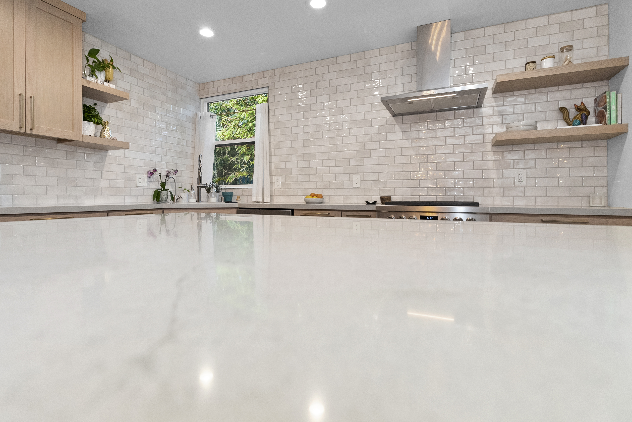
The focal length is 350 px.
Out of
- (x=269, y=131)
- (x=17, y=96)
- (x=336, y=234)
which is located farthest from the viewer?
(x=269, y=131)

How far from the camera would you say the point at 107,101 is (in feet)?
10.9

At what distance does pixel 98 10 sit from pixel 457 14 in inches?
123

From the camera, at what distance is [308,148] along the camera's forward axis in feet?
13.1

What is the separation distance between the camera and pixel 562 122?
3033 millimetres

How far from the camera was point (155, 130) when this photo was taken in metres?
3.99

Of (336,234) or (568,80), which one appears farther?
(568,80)

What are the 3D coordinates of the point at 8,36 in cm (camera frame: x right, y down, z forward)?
(-225, -128, 242)

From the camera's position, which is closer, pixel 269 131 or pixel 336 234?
pixel 336 234

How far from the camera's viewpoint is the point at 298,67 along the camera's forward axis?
4058 mm

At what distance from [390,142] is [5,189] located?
3.43 meters

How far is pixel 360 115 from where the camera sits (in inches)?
148

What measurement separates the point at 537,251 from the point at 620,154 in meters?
3.16

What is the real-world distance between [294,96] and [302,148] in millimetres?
637

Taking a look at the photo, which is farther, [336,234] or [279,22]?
[279,22]

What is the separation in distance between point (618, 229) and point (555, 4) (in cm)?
319

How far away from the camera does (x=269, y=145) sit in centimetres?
421

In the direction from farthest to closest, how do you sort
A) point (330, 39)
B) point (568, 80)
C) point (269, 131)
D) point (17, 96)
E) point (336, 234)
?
1. point (269, 131)
2. point (330, 39)
3. point (568, 80)
4. point (17, 96)
5. point (336, 234)

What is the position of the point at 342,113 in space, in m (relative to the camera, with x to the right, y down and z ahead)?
(0.29, -1.09, 3.84)

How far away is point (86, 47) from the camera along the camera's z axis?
3.21 m

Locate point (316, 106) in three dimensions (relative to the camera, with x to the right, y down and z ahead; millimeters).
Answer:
(0, -1209, 3966)

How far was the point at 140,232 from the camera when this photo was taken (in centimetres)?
55

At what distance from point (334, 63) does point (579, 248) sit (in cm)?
388
